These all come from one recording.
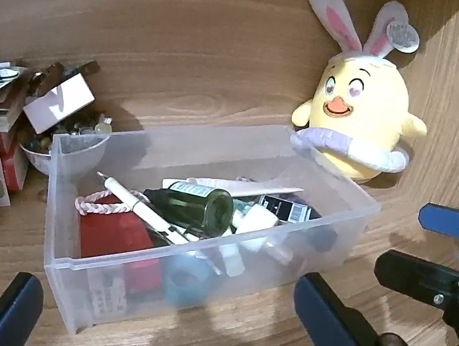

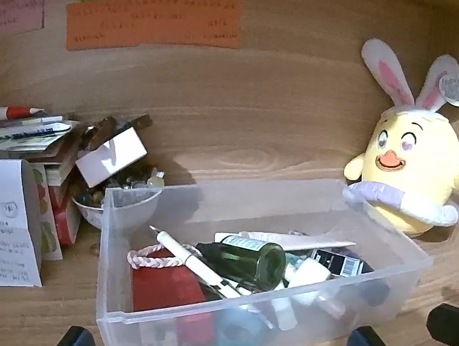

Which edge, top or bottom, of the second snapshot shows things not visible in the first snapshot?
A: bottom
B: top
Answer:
B
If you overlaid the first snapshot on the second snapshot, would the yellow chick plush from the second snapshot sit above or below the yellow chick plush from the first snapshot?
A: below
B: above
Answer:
A
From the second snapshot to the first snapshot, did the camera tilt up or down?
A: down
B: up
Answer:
A
